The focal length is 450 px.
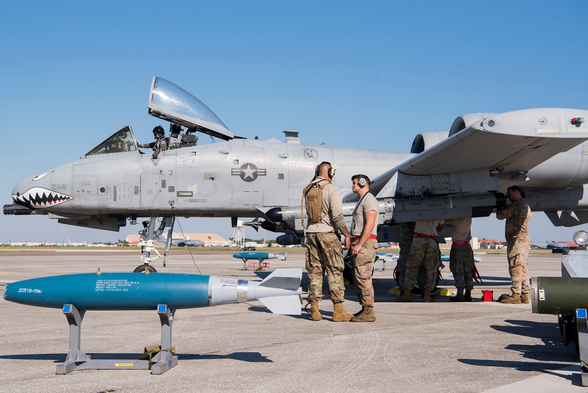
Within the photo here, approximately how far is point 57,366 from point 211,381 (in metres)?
1.41

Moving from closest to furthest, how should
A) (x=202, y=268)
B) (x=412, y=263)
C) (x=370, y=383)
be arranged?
(x=370, y=383)
(x=412, y=263)
(x=202, y=268)

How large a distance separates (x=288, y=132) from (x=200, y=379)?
954cm

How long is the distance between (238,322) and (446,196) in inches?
215

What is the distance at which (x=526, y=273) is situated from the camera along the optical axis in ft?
29.1

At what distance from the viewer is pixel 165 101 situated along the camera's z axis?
1146 cm

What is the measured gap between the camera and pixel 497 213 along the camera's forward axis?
9211mm

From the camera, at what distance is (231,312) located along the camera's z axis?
7.80m

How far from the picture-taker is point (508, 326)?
6.35 meters

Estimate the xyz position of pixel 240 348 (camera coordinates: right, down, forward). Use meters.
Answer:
(-0.58, 1.65, 4.94)

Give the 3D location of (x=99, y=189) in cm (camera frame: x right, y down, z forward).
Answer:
(-482, -17, 1126)

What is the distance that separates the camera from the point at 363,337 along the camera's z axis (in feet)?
18.1

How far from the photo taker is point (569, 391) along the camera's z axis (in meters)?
3.50

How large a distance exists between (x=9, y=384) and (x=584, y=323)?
15.4 ft

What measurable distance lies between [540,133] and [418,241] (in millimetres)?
3011

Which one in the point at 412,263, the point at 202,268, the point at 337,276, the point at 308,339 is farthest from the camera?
the point at 202,268

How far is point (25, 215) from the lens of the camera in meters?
11.5

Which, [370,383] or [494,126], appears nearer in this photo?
[370,383]

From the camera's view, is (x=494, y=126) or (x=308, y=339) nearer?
(x=308, y=339)

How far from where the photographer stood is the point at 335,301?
679 cm

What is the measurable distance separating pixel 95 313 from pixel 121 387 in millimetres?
4780

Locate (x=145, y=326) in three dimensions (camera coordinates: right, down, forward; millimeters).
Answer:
(-2080, 1826, 6379)

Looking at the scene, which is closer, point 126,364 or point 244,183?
point 126,364
